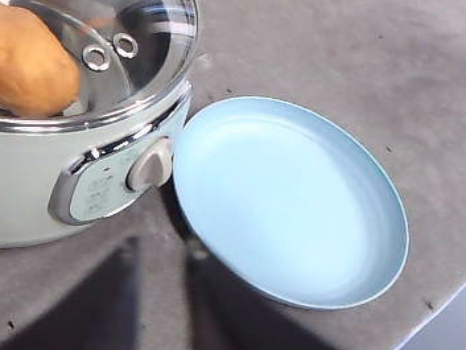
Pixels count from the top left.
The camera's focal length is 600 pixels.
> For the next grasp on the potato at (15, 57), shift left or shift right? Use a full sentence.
Relative to the gripper, the potato at (15, 57) is on the left.
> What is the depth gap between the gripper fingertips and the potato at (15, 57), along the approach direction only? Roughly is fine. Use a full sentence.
Looking down the gripper's axis, the fingertips are behind the potato at (15, 57) by 10 inches.
